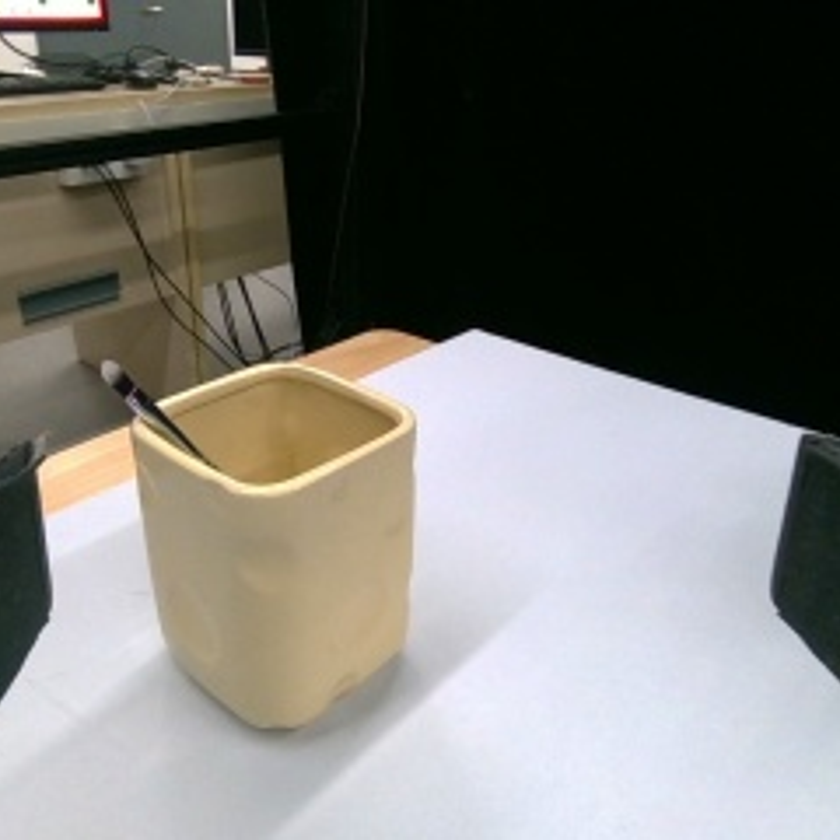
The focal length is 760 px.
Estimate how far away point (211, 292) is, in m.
1.772
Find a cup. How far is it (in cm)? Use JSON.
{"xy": [274, 526], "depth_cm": 23.0}
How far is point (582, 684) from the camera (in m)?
0.298
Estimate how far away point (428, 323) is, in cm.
152.2
